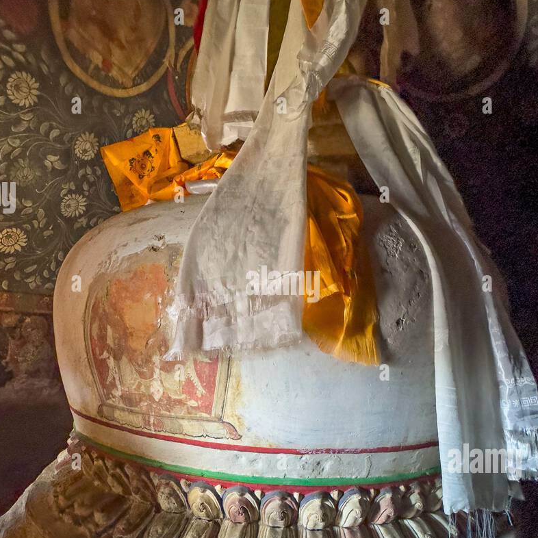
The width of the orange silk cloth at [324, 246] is 0.32 m.
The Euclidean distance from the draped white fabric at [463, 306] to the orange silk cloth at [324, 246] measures 0.35 m.
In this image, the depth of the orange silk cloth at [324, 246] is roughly 1.29 m.
